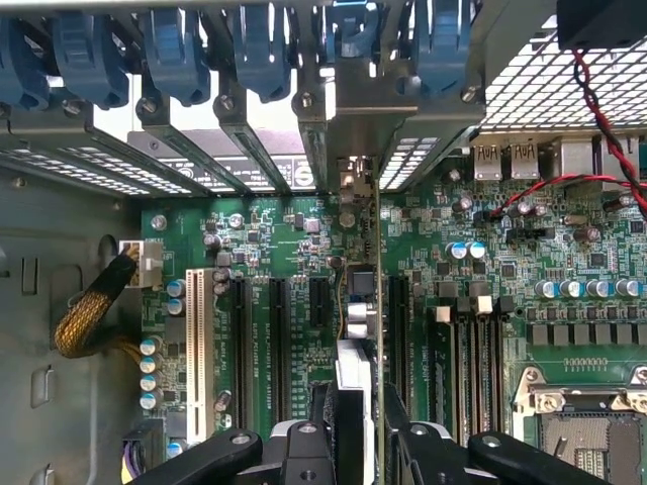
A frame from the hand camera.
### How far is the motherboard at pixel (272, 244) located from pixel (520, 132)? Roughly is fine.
~13 cm.

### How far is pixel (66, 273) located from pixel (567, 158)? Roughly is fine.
~23 cm.

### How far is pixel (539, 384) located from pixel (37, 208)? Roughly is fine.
~24 cm.

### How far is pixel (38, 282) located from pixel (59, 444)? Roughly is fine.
~7 cm.

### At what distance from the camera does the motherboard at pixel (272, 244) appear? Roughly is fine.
~21 cm.

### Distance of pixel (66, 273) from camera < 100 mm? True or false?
False.

